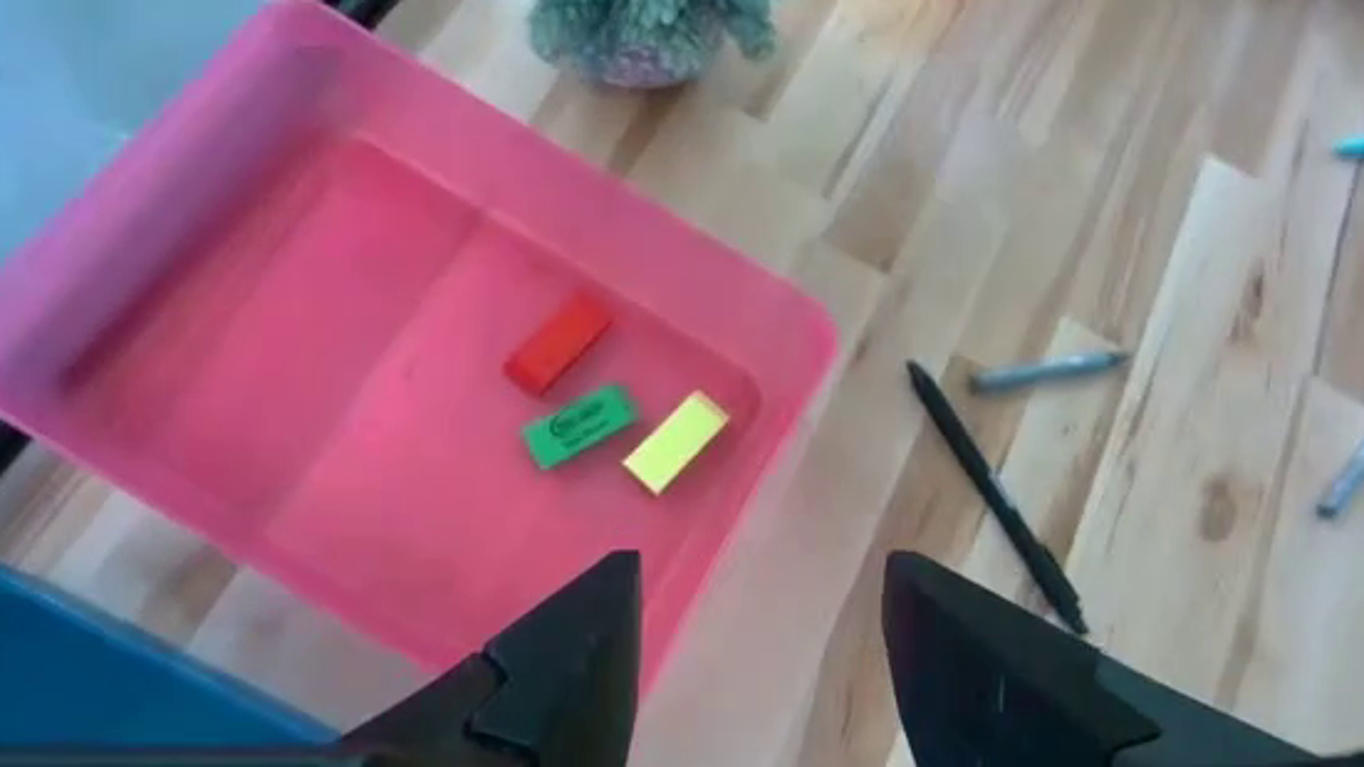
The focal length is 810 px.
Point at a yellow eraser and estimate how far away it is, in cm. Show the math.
Location: (694, 421)
Opposite edges: (640, 478), (712, 403)
Span in the image = sqrt((712 - 640)**2 + (478 - 403)**2) = 104 px
True span ~ 4.6 cm
Depth = focal length * true span / span in the image = 810 * 4.6 / 104 = 35.8 cm
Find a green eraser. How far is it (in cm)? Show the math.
Location: (563, 434)
Opposite edges: (530, 450), (627, 401)
Span in the image = sqrt((627 - 530)**2 + (450 - 401)**2) = 109 px
True span ~ 4.6 cm
Depth = focal length * true span / span in the image = 810 * 4.6 / 109 = 34.2 cm
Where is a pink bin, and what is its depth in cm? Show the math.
Location: (243, 335)
Opposite edges: (259, 567), (522, 127)
Span in the image = sqrt((522 - 259)**2 + (567 - 127)**2) = 513 px
True span ~ 20.0 cm
Depth = focal length * true span / span in the image = 810 * 20.0 / 513 = 31.6 cm
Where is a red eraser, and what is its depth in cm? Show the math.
Location: (558, 345)
Opposite edges: (517, 383), (597, 303)
Span in the image = sqrt((597 - 517)**2 + (383 - 303)**2) = 113 px
True span ~ 5.1 cm
Depth = focal length * true span / span in the image = 810 * 5.1 / 113 = 36.6 cm
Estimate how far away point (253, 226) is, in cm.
34.5
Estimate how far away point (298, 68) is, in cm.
32.7
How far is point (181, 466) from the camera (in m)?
0.317
